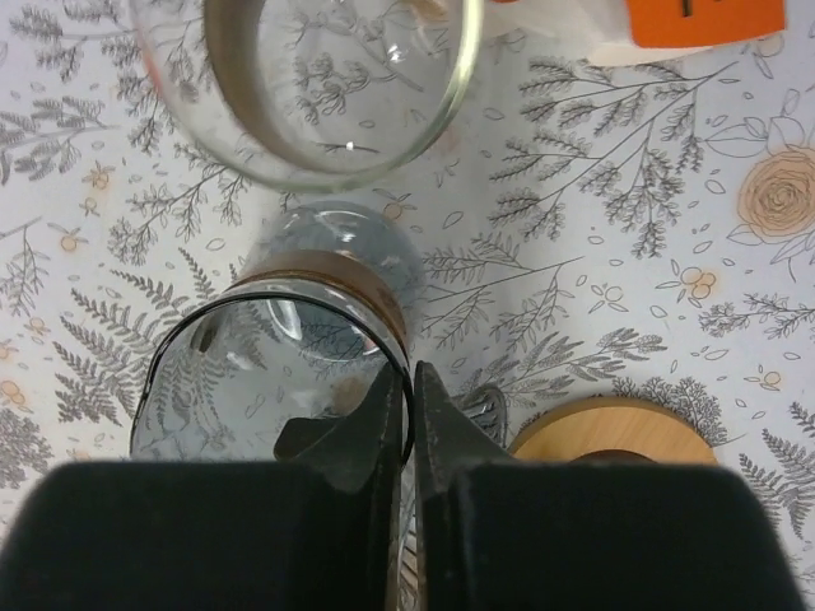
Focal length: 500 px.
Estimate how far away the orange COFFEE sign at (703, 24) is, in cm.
16.1
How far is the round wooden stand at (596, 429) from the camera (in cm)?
25.1
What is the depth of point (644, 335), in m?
0.252
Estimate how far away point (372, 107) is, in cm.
23.0
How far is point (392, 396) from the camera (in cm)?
11.3
